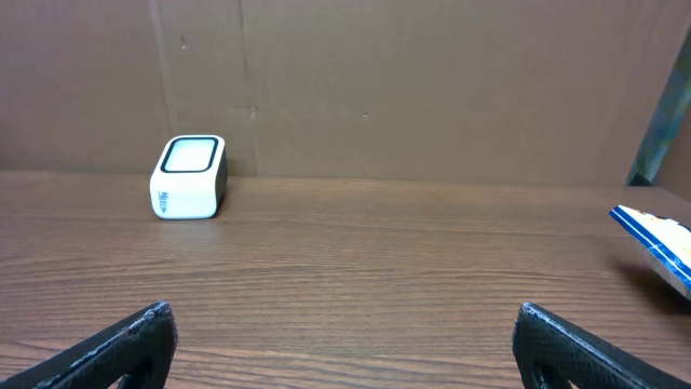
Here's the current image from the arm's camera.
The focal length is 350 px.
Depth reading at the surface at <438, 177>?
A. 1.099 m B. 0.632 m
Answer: B.
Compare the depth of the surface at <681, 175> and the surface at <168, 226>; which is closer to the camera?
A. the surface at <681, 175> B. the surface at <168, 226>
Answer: B.
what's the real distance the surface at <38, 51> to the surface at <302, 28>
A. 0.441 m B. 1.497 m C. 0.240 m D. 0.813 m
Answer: A.
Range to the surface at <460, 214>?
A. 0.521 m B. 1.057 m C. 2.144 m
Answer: A.
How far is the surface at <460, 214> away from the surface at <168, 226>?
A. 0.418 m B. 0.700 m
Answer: A.
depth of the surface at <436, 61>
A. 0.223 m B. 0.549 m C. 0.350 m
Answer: B.
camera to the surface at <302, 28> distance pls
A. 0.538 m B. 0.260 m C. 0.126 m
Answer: A.
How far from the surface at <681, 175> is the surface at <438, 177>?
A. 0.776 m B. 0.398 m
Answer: B.
